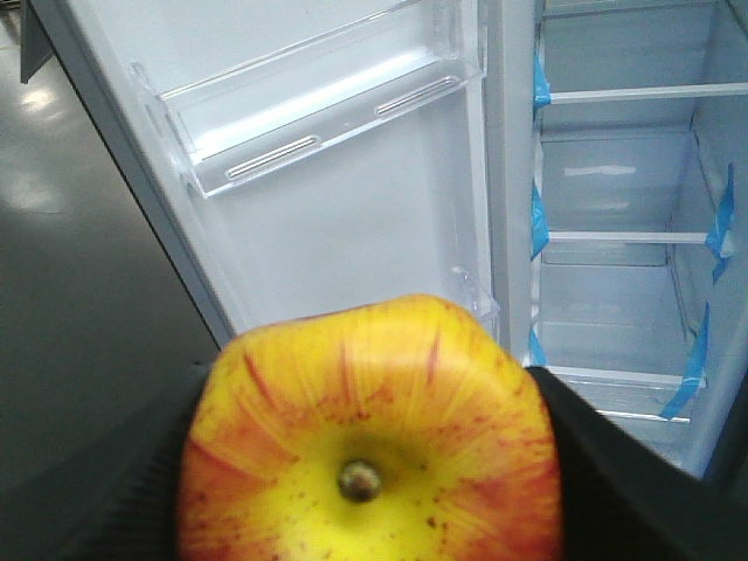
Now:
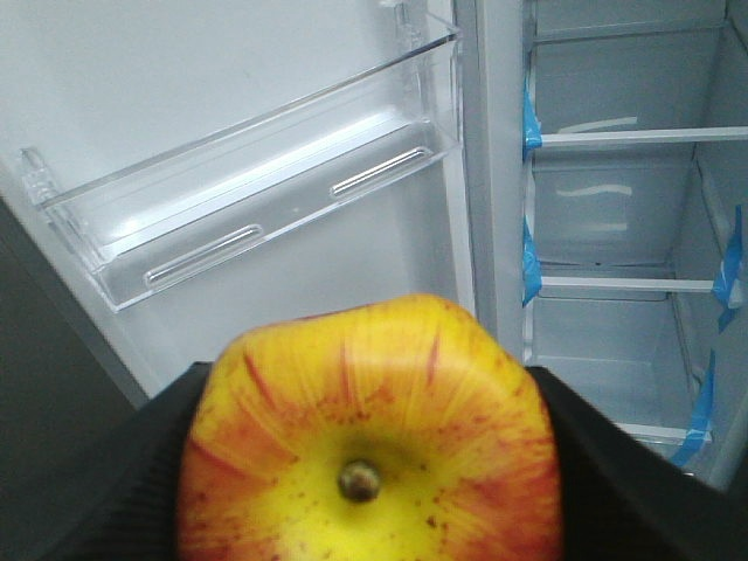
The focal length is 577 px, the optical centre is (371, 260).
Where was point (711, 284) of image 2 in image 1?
[704, 236]
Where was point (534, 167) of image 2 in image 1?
[542, 137]
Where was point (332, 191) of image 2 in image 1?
[376, 110]
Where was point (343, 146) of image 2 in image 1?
[383, 77]
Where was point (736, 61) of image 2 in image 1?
[729, 32]
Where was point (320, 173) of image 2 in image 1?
[365, 97]
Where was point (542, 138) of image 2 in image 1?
[551, 96]
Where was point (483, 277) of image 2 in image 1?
[497, 215]
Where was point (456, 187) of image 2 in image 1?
[477, 121]
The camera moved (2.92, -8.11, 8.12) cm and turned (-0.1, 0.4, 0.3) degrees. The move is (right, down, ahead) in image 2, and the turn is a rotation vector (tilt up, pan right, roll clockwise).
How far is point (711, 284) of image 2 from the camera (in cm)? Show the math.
In image 1: (704, 236)
Lens distortion: small
With the camera's turn undone = (704, 236) rotated by (0.1, -0.4, -0.3) degrees = (699, 233)
Shift in y = 233 - 284 = -51 px
Pixels from centre = 233 - 260 = -27 px
Depth = (focal length * move down - pixels from centre * move ahead) / shift = (577 * (-8.11) - (-27) * 8.12) / (-51) = (-4679.47 - (-219.24)) / (-51) = -4460.23 / (-51) = 87.5 cm
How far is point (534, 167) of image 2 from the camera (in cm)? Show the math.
In image 1: (542, 137)
Lens distortion: small
With the camera's turn undone = (542, 137) rotated by (0.1, -0.4, -0.3) degrees = (537, 135)
Shift in y = 135 - 167 = -32 px
Pixels from centre = 135 - 260 = -125 px
Depth = (focal length * move down - pixels from centre * move ahead) / shift = (577 * (-8.11) - (-125) * 8.12) / (-32) = (-4679.47 - (-1015)) / (-32) = -3664.47 / (-32) = 114.5 cm
